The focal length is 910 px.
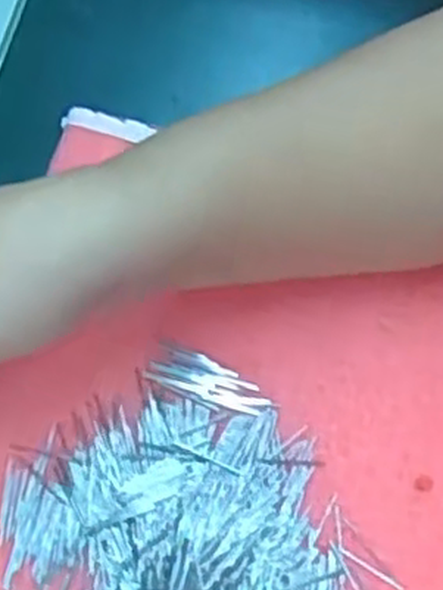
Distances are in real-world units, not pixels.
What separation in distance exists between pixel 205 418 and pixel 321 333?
0.057 m

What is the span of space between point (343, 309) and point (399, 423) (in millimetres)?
49

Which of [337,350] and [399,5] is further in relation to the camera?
[399,5]

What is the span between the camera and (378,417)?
1.114ft

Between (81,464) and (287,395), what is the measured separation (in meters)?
0.080

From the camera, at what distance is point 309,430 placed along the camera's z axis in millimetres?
335

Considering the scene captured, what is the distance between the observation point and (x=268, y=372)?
13.52 inches

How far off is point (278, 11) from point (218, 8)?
0.030m

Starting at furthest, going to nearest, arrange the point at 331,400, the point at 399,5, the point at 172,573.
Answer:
the point at 399,5
the point at 331,400
the point at 172,573

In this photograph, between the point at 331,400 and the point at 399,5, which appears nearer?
the point at 331,400

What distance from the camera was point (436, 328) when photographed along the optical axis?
356 millimetres

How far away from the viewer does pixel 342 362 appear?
0.348 m

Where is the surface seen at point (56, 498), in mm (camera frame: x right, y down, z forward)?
(-58, 71, 318)

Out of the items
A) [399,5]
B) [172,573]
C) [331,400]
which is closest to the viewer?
[172,573]

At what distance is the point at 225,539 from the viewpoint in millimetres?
315

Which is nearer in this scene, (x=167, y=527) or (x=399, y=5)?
(x=167, y=527)

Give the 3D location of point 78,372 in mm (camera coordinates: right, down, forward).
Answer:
(-54, 29, 340)

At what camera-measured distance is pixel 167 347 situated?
0.344m

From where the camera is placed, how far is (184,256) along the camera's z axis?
29.9 cm

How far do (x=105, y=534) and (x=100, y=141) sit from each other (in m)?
0.166

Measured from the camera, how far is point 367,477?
0.329 meters

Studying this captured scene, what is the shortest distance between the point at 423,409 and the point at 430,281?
0.178ft

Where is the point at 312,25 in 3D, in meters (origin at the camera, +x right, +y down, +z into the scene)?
(0.045, -0.132, 0.444)
